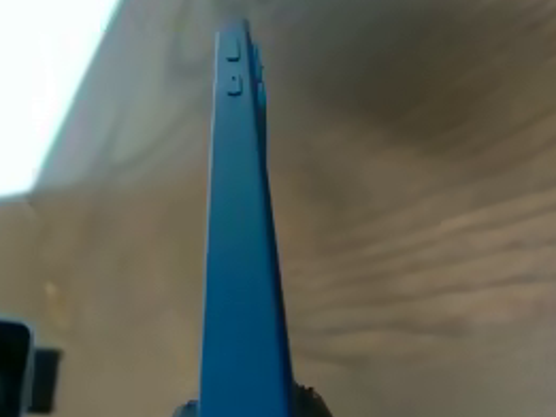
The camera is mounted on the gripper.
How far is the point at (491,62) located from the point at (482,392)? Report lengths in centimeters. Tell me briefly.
Approximately 15.6cm.

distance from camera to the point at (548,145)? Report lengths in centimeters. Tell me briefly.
28.5cm.

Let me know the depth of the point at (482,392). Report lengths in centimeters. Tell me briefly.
Looks like 34.0cm.

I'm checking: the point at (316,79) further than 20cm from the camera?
yes

